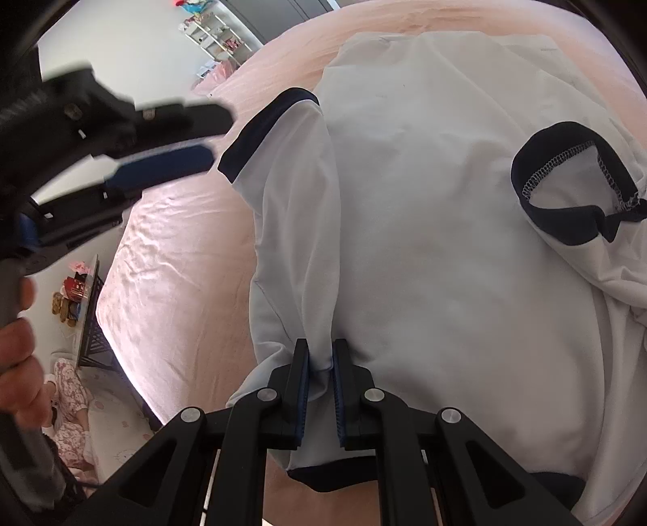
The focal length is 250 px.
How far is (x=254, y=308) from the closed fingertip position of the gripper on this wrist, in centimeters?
4.9

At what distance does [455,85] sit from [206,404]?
1.063 ft

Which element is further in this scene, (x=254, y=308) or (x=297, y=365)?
(x=254, y=308)

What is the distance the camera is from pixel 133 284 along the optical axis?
0.31 metres

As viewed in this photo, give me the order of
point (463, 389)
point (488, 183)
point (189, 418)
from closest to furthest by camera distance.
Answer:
point (189, 418) → point (463, 389) → point (488, 183)

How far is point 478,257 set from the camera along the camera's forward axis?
0.10 metres

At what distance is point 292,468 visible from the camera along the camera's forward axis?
10.2cm

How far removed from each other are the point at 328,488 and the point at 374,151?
20.3 centimetres

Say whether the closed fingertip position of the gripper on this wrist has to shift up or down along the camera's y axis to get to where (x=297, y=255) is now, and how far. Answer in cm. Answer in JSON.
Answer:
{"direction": "up", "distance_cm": 4.8}

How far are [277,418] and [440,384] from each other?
6.6 centimetres

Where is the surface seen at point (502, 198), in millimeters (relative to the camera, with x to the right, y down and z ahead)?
(92, -41, 98)

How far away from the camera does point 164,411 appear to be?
0.17 meters

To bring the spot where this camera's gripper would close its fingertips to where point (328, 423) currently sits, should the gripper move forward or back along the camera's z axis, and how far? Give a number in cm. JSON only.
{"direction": "back", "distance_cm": 2.4}

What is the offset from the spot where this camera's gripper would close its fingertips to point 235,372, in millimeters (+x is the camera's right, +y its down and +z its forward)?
(-61, 27, 19)

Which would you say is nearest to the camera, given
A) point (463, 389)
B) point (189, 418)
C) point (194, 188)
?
point (189, 418)

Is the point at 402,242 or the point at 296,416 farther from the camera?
the point at 402,242

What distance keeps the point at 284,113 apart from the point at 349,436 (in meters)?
0.16

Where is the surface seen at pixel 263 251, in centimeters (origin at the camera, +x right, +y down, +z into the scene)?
(-3.7, -1.6, 14.6)

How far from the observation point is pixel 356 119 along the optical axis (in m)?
0.17

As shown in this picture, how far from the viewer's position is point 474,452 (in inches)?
1.95

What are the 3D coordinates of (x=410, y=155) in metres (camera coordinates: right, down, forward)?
(0.053, -0.076, 0.133)

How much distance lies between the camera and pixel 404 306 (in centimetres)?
10.7

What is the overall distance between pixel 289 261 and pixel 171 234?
24.6 centimetres

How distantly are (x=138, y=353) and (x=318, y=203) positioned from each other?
0.29 meters

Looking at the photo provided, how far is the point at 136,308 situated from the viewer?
10.72 inches

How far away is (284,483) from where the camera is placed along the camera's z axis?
111mm
